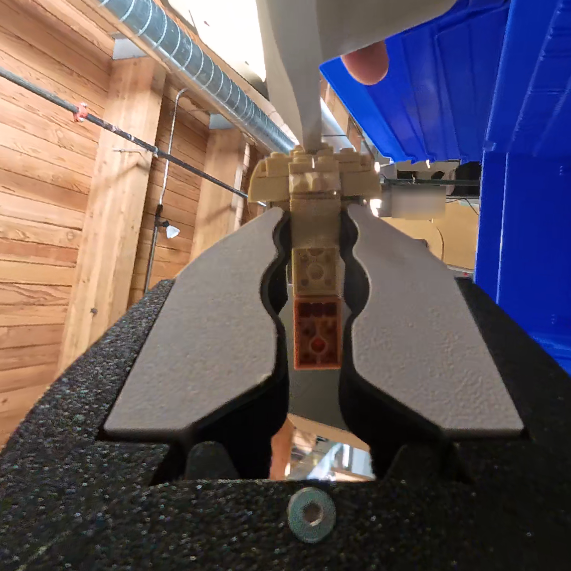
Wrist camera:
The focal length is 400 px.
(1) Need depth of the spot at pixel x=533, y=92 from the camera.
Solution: 0.288 m.
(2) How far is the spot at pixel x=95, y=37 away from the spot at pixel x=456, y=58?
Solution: 3.253 m.
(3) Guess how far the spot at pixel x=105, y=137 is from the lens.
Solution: 2.886 m.
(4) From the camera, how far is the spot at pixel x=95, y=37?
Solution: 2.748 m.
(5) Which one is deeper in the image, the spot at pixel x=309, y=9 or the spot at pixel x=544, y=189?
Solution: The spot at pixel x=544, y=189.
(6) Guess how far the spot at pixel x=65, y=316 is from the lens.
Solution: 2.940 m.
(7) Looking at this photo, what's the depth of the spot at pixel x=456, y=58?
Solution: 0.314 m.
